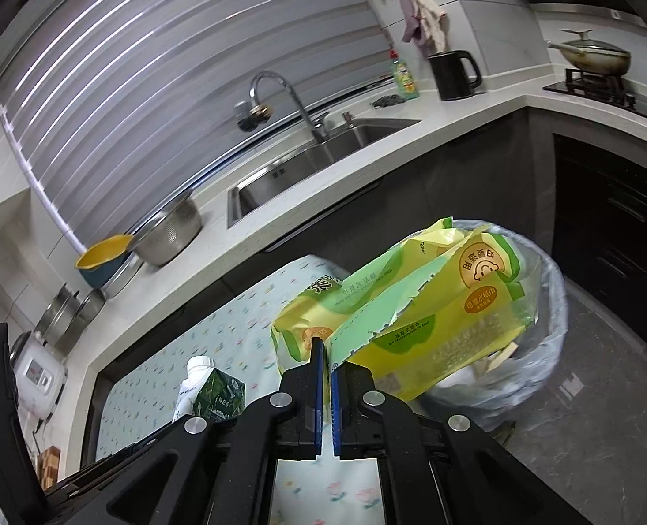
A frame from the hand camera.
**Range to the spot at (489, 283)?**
approximately 108 mm

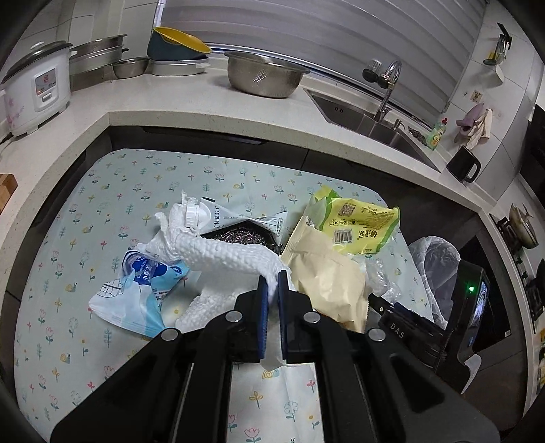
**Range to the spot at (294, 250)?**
approximately 229 mm

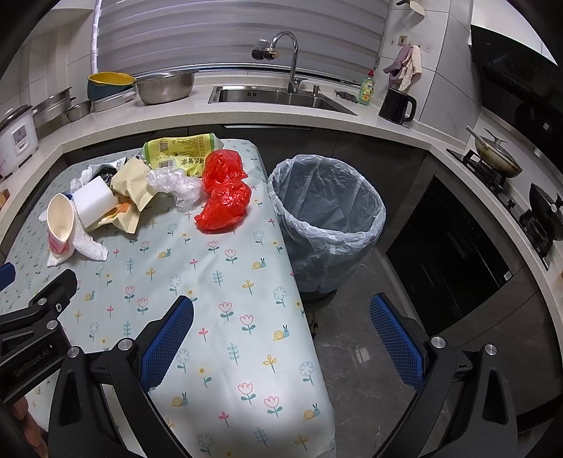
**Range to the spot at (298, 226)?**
approximately 344 mm

